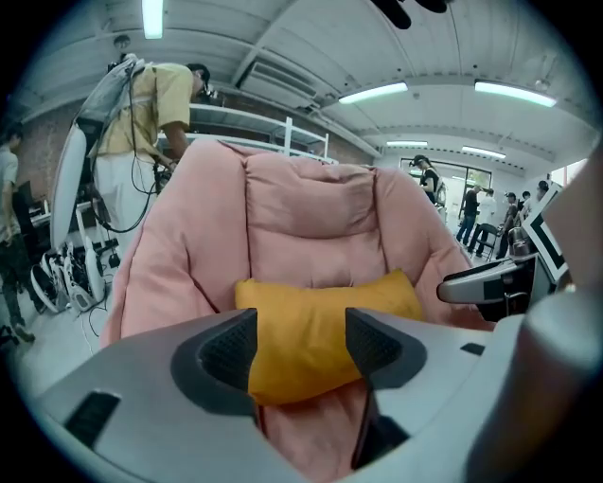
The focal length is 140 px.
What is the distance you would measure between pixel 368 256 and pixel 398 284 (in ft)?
0.349

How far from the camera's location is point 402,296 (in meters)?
0.228

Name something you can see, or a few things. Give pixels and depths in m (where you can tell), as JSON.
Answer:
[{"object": "pillow", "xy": [319, 325]}, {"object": "chair", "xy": [208, 217], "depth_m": 0.190}]

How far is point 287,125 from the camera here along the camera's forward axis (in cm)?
198.8

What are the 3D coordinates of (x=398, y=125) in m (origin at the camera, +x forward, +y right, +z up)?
(2.791, 2.626, 3.172)

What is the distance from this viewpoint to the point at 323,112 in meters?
2.860

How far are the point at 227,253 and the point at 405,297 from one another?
32.6cm

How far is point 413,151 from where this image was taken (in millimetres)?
3819

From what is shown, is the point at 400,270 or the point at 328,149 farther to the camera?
the point at 328,149

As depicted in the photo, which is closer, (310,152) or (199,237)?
(199,237)

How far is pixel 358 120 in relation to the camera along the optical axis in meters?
3.089

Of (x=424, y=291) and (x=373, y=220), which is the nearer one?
(x=424, y=291)

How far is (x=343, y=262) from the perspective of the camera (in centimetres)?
33.2

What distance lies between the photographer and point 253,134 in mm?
2203

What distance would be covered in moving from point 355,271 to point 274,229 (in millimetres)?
215

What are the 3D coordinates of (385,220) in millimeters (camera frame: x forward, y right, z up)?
(367, 238, 60)

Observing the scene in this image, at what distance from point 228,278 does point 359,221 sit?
320 mm

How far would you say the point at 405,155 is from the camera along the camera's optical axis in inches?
159.82
